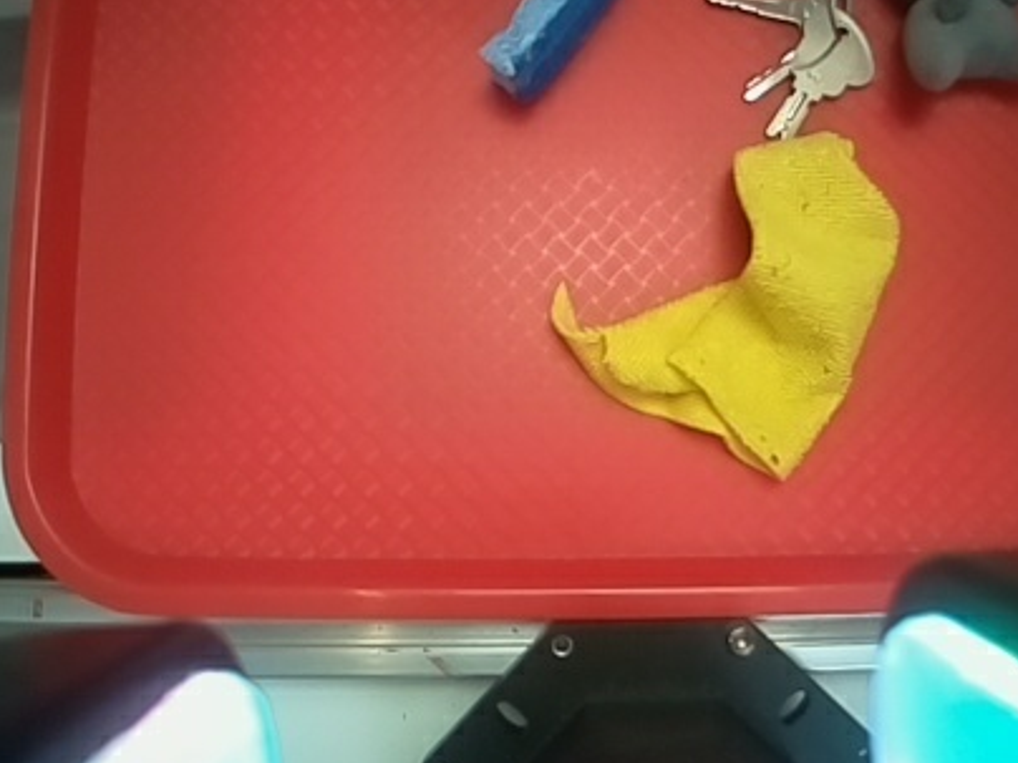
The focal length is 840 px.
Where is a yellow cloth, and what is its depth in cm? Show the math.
Location: (764, 308)
Edge pixels: (634, 409), (896, 216)
Apparent size = √((896 − 634)² + (409 − 216)²) = 325 px
Physical size ≈ 10.8 cm
Depth = focal length × physical size / apparent size = 840 × 10.8 / 325 = 27.9 cm
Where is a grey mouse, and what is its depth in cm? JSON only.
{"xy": [966, 16], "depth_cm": 27.8}
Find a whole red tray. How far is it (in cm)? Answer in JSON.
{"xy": [326, 424], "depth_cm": 29.3}
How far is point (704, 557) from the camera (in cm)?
29.0
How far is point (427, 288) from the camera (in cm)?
29.7
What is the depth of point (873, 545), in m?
0.292
